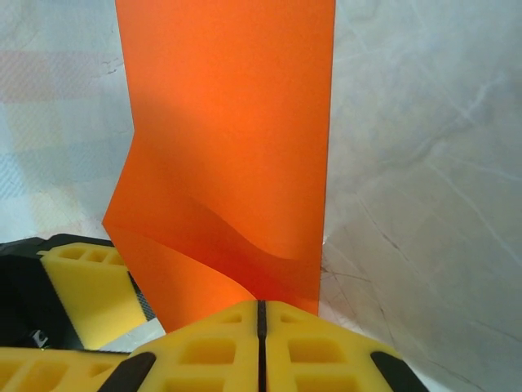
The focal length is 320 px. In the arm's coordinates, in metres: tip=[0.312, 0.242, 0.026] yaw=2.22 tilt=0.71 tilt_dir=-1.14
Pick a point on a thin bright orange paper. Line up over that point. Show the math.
Thin bright orange paper: pixel (214, 216)
Going straight down, the gripper lands at: (294, 292)
Offset right in the image ≈ -0.035 m
Offset up in the image ≈ 0.018 m
Image right, in the arm's axes = (cos(yaw), sin(yaw)) = (cos(2.22), sin(2.22)) = (-0.605, 0.797)
Image up, in the arm's axes = (-sin(yaw), cos(yaw)) = (-0.797, -0.605)
Move = offset right × image right + offset up × image up = -0.035 × (-0.605, 0.797) + 0.018 × (-0.797, -0.605) = (0.007, -0.039) m
Target = tip + move = (0.312, 0.242) + (0.007, -0.039) = (0.319, 0.203) m
Length of the move = √(0.007² + (-0.039)²) = 0.040 m
Lined up to begin with (within 0.02 m)? 0.040 ≥ 0.02, so no
